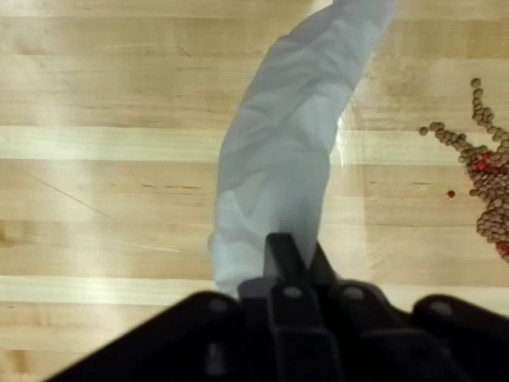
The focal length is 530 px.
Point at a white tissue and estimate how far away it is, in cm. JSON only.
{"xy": [277, 143], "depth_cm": 17.1}
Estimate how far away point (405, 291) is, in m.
0.45
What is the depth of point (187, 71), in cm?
38.5
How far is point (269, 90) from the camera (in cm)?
17.6
